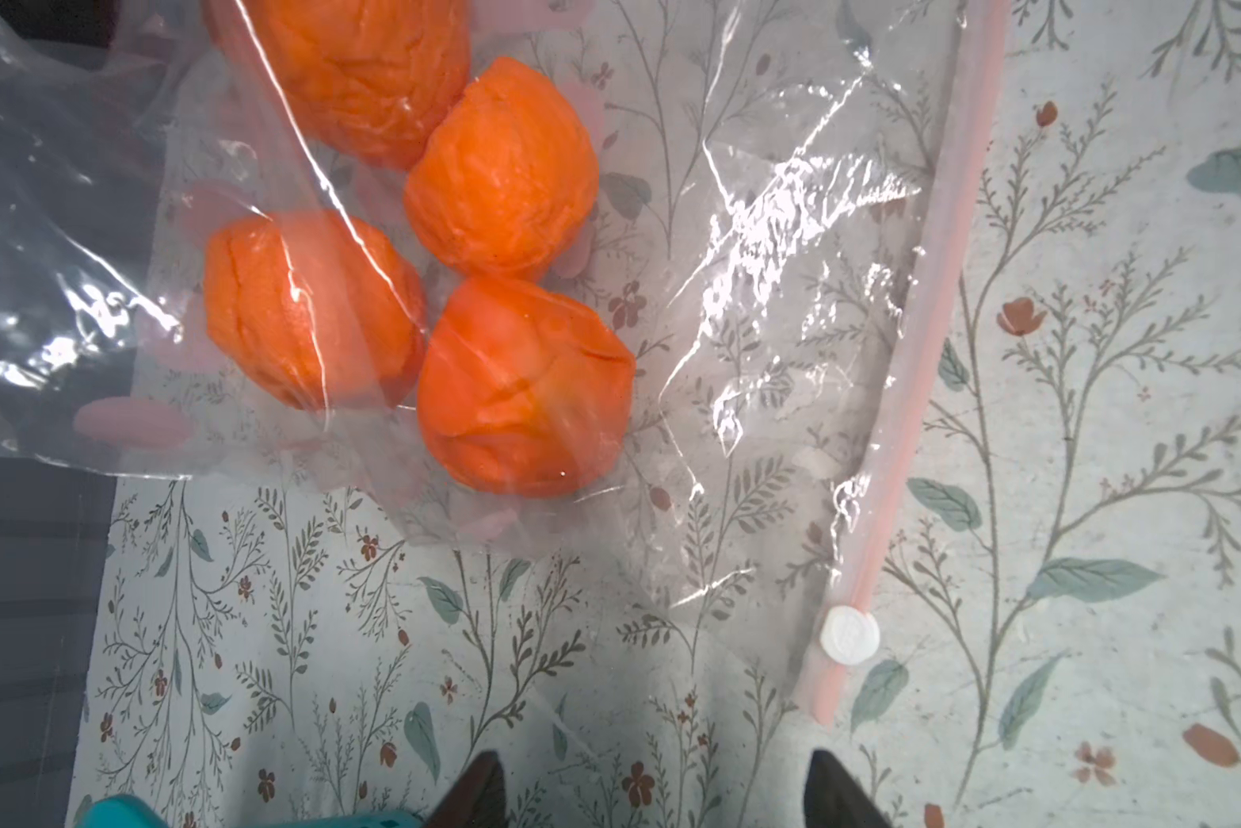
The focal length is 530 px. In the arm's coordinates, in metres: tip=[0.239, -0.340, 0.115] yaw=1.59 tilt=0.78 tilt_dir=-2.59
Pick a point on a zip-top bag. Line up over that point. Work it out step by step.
Zip-top bag: pixel (779, 273)
Going straight down, the gripper lands at: (782, 680)
Error right in the image ~ 0.007 m
Error up in the image ~ 0.138 m
Image right, in the arm's axes = (cos(yaw), sin(yaw)) = (cos(1.59), sin(1.59)) = (-0.019, 1.000)
Image up, in the arm's axes = (-sin(yaw), cos(yaw)) = (-1.000, -0.019)
Move = error right * image right + error up * image up = 0.007 * (-0.019, 1.000) + 0.138 * (-1.000, -0.019) = (-0.138, 0.004) m
Target = tip + move = (0.239, -0.340) + (-0.138, 0.004) = (0.101, -0.336) m
Distance to move = sqrt((-0.138)**2 + 0.004**2) = 0.138 m
Lined up before the move (within 0.02 m)? 0.138 >= 0.02, so no
